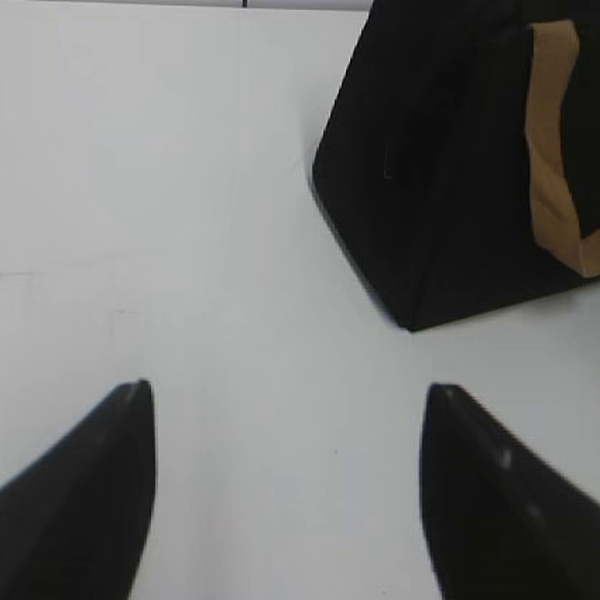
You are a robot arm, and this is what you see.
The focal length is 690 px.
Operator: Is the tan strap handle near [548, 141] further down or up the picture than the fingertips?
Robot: Up
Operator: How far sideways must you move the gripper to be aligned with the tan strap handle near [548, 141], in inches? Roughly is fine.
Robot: right: 5
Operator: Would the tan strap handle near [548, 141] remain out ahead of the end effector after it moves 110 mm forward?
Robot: Yes
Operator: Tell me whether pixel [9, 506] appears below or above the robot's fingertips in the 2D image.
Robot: Below
